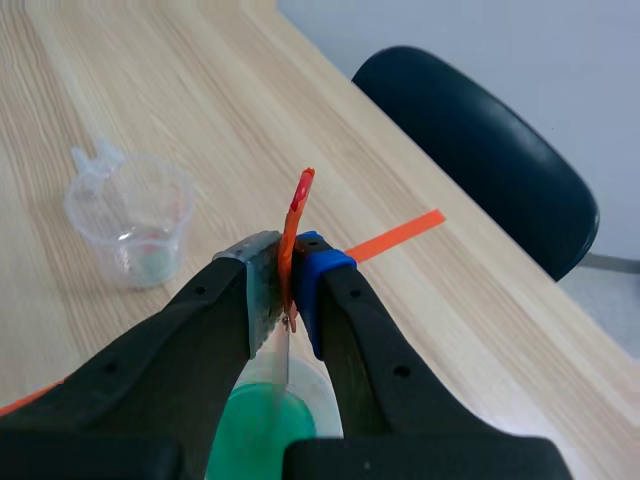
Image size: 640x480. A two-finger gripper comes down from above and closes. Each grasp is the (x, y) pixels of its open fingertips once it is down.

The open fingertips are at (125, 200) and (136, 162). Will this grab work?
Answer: Yes

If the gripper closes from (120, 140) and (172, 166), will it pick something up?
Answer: No

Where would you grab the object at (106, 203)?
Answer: [[54, 192], [113, 222]]

